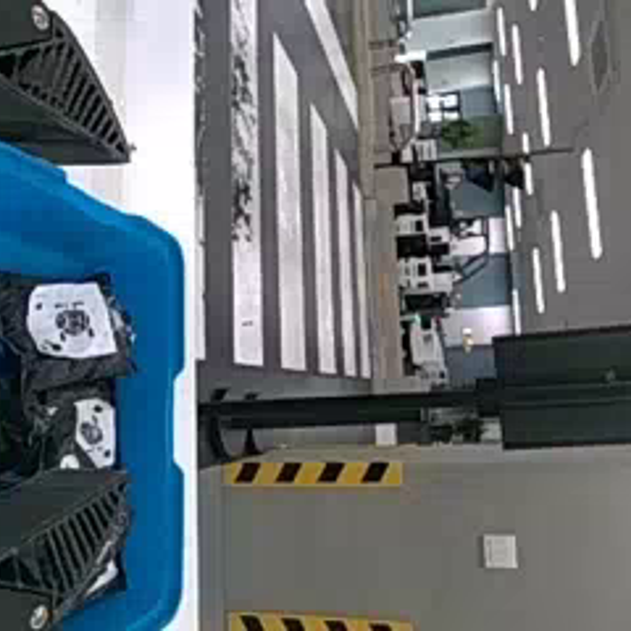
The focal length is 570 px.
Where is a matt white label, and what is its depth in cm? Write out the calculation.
Position in the image: (69, 308)
Endpoints: (27, 322), (109, 322)
Apparent span = 109 − 27 = 82 px
True span ≈ 5.9 cm
Distance from the camera = focal length × true span / apparent span = 570 × 5.9 / 82 = 41.0 cm
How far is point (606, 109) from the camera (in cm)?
571.9
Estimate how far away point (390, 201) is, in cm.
729.6
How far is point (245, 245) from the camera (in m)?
3.040
